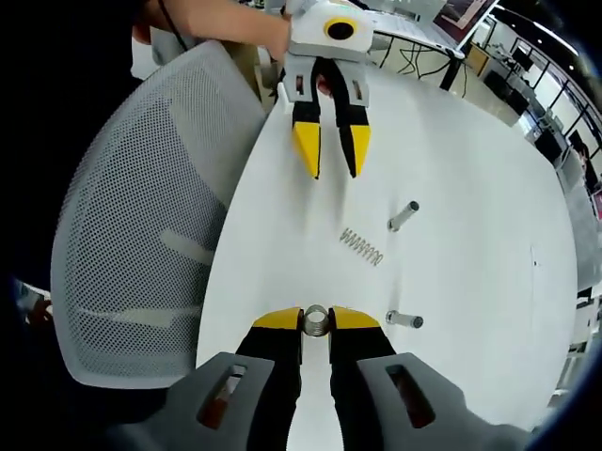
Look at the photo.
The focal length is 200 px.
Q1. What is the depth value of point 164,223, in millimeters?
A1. 182 millimeters

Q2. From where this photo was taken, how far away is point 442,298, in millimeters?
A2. 192 millimeters

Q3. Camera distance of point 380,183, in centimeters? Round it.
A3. 25 centimeters

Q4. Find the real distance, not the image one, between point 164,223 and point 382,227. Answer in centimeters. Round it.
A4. 26 centimeters

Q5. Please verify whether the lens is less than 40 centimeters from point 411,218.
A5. Yes

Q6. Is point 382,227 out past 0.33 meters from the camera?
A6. No

